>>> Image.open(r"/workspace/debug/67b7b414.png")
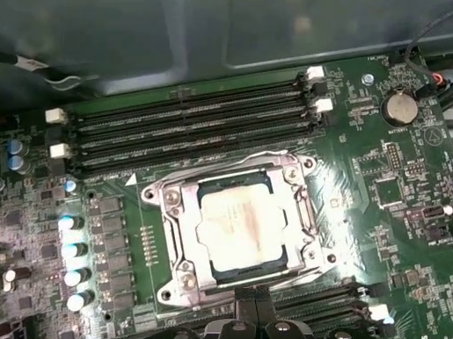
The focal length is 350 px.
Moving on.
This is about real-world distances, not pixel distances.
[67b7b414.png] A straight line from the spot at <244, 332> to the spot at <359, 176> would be 137 mm long.
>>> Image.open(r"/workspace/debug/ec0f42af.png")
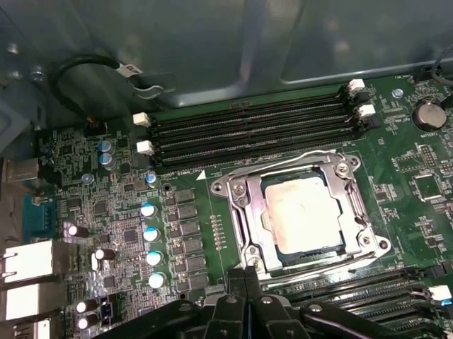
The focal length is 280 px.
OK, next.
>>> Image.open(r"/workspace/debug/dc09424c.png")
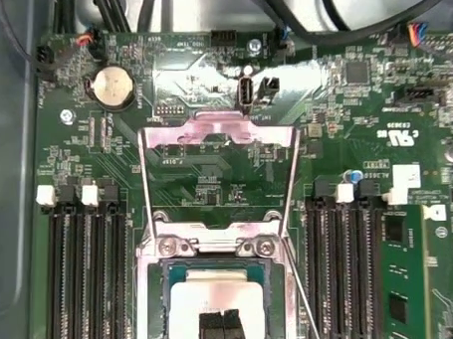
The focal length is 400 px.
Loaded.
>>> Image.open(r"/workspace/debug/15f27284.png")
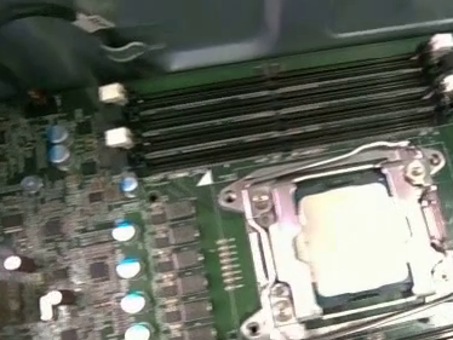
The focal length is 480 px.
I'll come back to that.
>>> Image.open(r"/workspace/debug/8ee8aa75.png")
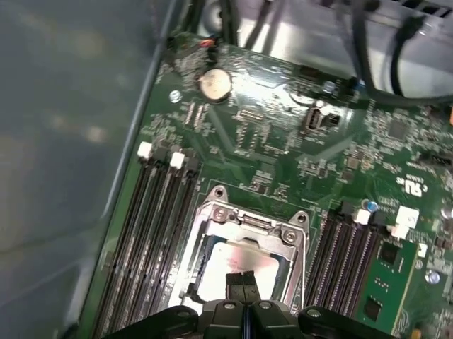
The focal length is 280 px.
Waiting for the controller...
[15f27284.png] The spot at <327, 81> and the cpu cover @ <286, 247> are 80 mm apart.
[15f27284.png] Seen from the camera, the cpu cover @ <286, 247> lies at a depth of 197 mm.
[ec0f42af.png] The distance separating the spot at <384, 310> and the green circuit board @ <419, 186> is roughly 85 mm.
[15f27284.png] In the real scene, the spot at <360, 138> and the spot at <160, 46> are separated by 97 mm, point to point.
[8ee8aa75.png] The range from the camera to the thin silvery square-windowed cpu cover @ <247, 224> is 178 mm.
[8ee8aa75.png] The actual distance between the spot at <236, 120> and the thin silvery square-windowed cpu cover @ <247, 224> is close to 68 mm.
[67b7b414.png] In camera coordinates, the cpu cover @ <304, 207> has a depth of 198 mm.
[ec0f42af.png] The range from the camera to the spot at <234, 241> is 172 mm.
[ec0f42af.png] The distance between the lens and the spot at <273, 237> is 168 mm.
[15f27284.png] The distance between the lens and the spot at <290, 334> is 191 mm.
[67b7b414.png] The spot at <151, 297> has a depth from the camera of 189 mm.
